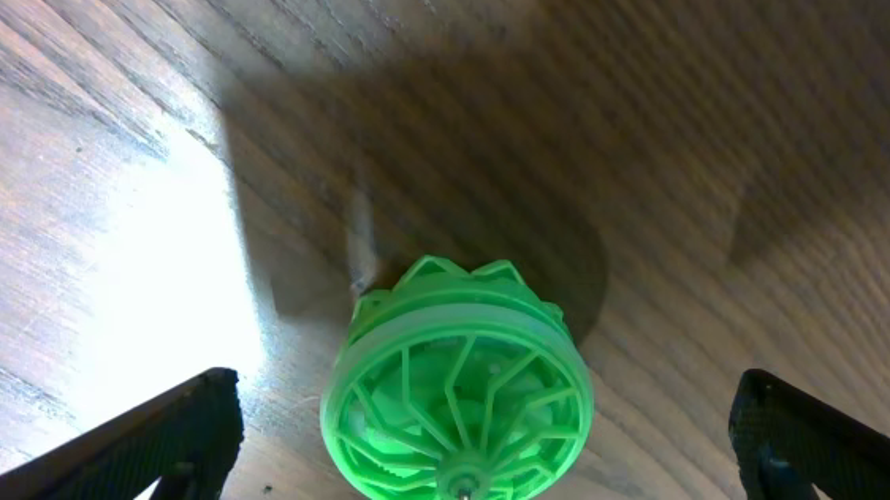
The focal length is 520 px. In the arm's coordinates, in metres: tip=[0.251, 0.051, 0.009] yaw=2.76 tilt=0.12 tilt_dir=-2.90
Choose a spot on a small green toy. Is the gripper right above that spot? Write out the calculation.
Small green toy: at (460, 402)
Where the gripper would land: (473, 398)
Gap right in the picture ≈ -0.003 m
Gap up in the picture ≈ 0.001 m
Picture right, in the arm's axes = (cos(yaw), sin(yaw)) = (cos(2.76), sin(2.76)) = (-0.928, 0.372)
Picture up, in the arm's axes = (-sin(yaw), cos(yaw)) = (-0.372, -0.928)
Move = gap right × picture right + gap up × picture up = -0.003 × (-0.928, 0.372) + 0.001 × (-0.372, -0.928) = (0.002, -0.002) m
Goal = tip + move = (0.251, 0.051) + (0.002, -0.002) = (0.253, 0.049) m
Length of the move = √(0.002² + (-0.002)²) = 0.003 m
Lined up (within 0.02 m)? 0.003 < 0.02, so yes
